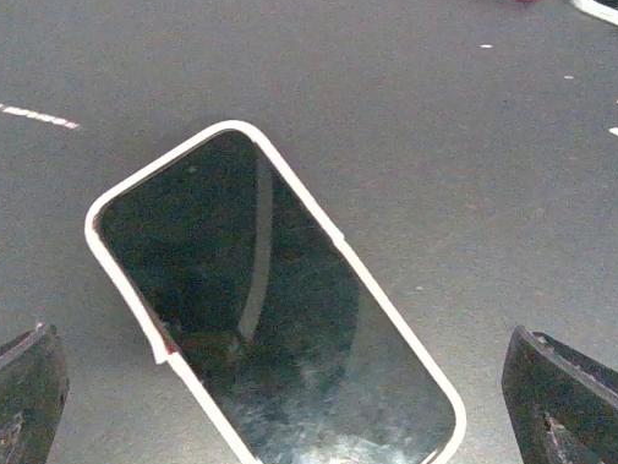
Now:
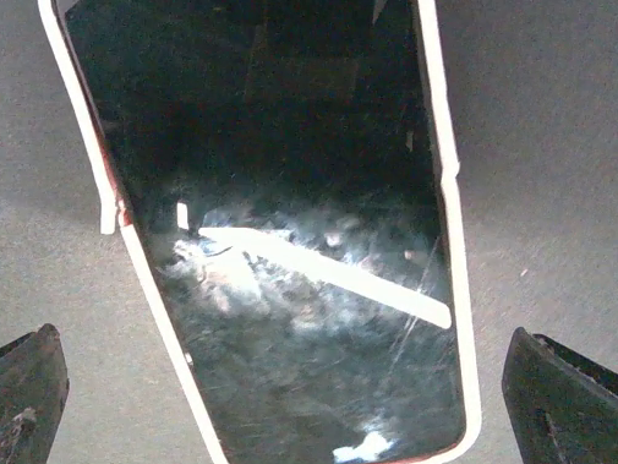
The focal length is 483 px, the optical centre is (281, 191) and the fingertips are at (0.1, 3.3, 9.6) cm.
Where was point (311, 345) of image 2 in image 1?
[321, 387]
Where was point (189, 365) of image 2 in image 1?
[249, 450]
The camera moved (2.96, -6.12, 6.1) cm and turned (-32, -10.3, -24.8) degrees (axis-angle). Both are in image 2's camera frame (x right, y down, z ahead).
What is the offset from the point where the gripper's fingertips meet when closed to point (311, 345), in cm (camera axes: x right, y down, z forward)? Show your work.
Match in image 1: (321, 387)
Lens distortion: small
Corrected for the turn = (321, 387) rotated by (32, 10.3, 24.8) degrees = (379, 133)
Shift in y = 133 - 345 = -212 px
Pixels from centre = 133 - 191 = -58 px
Depth = (focal length * move down - pixels from centre * move ahead) / shift = (483 * (-6.12) - (-58) * 6.1) / (-212) = (-2955.96 - (-353.8)) / (-212) = -2602.16 / (-212) = 12.3 cm
Right of the camera = (x - centre x) * depth / focal length = (311 - 281) * 12.3 / 483 = 0.8 cm
Down from the camera = (y - centre y) * depth / focal length = (345 - 191) * 12.3 / 483 = 3.9 cm
Offset = (right, down, depth) - fingertips = (0.8, 3.9, 12.3) - (0.1, 3.3, 9.6) = (0.7, 0.6, 2.7) cm
Between the fingers? no
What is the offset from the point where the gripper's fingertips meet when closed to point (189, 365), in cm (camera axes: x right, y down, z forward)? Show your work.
Match in image 1: (249, 450)
Lens distortion: small
Corrected for the turn = (249, 450) rotated by (32, 10.3, 24.8) degrees = (296, 151)
Shift in y = 151 - 365 = -214 px
Pixels from centre = 151 - 191 = -40 px
Depth = (focal length * move down - pixels from centre * move ahead) / shift = (483 * (-6.12) - (-40) * 6.1) / (-214) = (-2955.96 - (-244)) / (-214) = -2711.96 / (-214) = 12.7 cm
Right of the camera = (x - centre x) * depth / focal length = (189 - 281) * 12.7 / 483 = -2.4 cm
Down from the camera = (y - centre y) * depth / focal length = (365 - 191) * 12.7 / 483 = 4.6 cm
Offset = (right, down, depth) - fingertips = (-2.4, 4.6, 12.7) - (0.1, 3.3, 9.6) = (-2.5, 1.3, 3.1) cm
Between the fingers? no
